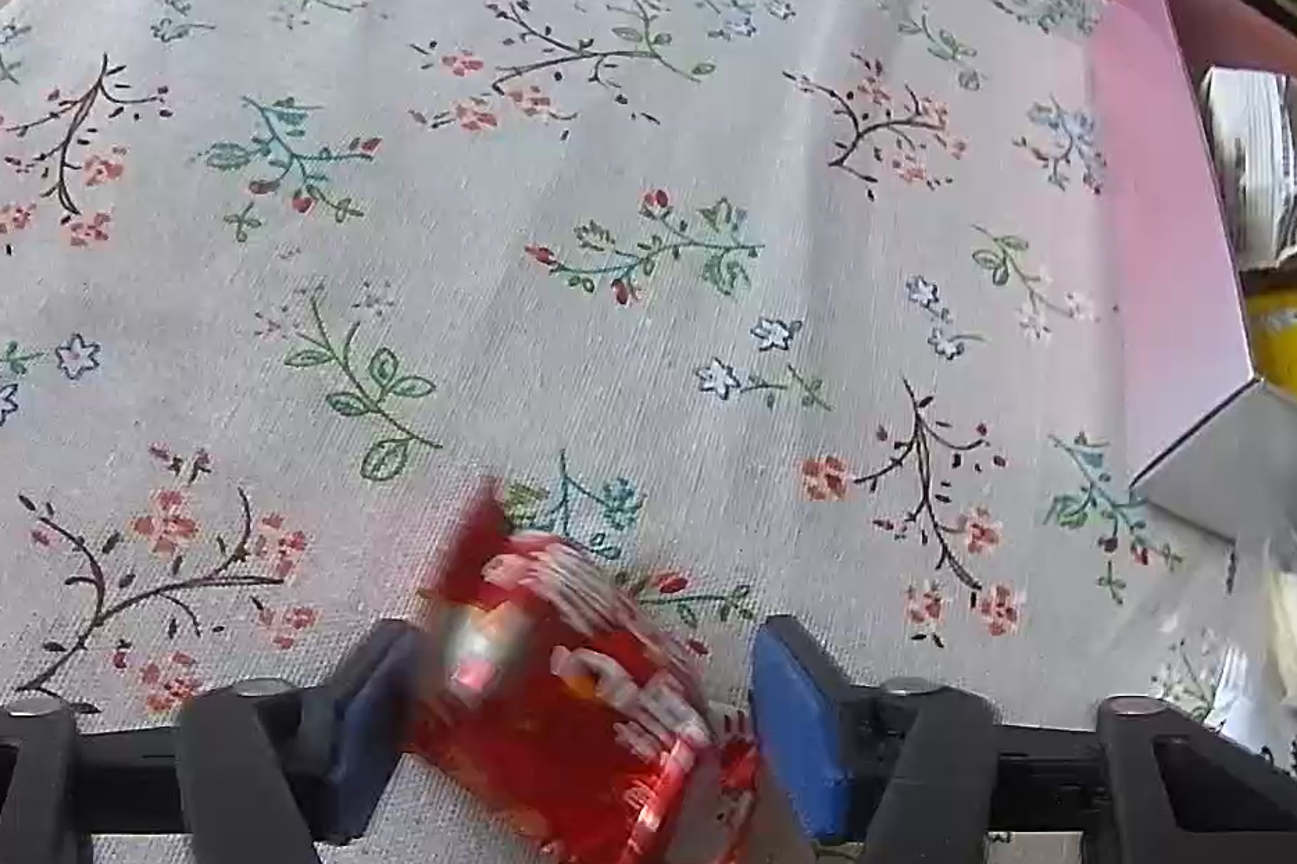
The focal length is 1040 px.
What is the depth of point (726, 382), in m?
0.207
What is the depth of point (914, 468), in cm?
20.7
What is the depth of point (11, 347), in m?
0.174
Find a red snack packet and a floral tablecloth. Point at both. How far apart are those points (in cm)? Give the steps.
Red snack packet: pixel (588, 746), depth ≈ 13.0 cm
Floral tablecloth: pixel (386, 211), depth ≈ 21.1 cm
Offset across the image ≈ 9.4 cm
Depth offset = 21.1 - 13.0 = 8.1 cm
Straight-line distance = √(offset across the image² + depth offset²) = √(9.4² + 8.1²) = 12.4 cm
